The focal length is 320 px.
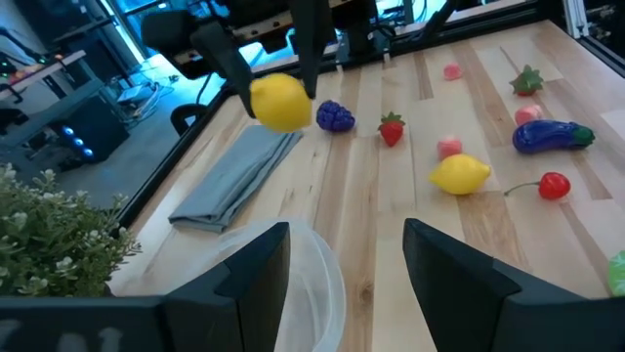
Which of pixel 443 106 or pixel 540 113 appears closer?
pixel 540 113

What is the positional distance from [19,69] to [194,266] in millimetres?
3972

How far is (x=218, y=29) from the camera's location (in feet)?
0.820

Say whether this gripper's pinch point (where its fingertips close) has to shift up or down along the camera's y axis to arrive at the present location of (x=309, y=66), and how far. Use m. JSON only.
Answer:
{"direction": "up", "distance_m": 0.104}

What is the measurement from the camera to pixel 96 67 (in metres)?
3.551

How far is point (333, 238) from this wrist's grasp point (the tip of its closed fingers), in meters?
0.261

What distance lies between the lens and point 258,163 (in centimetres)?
50.2

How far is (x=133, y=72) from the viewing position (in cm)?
403.0

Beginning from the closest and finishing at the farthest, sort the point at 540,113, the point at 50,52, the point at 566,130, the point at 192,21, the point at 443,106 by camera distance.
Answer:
the point at 192,21, the point at 566,130, the point at 540,113, the point at 443,106, the point at 50,52

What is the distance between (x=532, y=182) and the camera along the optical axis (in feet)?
1.110

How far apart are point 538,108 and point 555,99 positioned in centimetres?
6.5

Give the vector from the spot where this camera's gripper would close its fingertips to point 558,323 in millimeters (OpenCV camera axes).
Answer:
(25, 2, -64)

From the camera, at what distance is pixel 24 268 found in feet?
0.728

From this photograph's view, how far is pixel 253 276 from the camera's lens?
67mm

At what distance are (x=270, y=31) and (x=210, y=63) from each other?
2.26 inches

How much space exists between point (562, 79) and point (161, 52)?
1.722ft

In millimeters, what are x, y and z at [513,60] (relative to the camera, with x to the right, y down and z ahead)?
(338, -203, 536)

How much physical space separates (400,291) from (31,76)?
3863 mm

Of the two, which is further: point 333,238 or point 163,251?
point 163,251

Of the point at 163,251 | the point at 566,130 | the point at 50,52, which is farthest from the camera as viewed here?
the point at 50,52

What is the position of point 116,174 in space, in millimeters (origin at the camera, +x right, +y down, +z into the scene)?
(-1701, -39, 2684)

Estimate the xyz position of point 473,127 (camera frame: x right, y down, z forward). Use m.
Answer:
(0.218, -0.071, 0.436)

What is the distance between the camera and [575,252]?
0.270 m

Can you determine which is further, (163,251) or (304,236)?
(163,251)

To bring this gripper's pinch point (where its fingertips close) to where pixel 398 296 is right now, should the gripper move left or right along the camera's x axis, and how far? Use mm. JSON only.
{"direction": "right", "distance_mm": 66}

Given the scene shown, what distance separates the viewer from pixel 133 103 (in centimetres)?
373.5

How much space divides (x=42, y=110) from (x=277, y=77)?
3.823 m
